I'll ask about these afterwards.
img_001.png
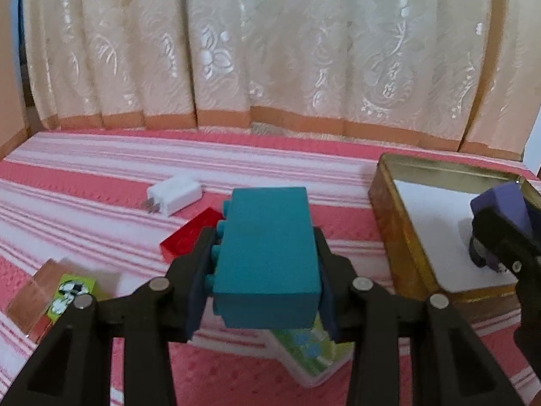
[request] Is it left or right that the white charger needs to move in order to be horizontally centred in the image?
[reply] right
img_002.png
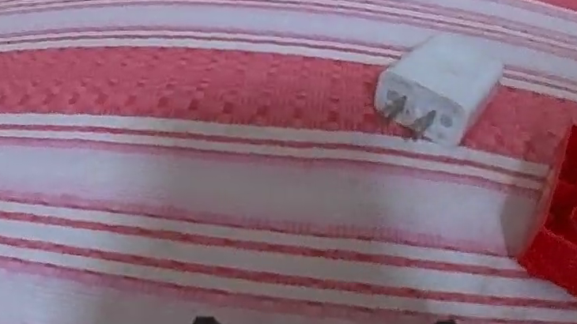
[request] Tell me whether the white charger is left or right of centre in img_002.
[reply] right
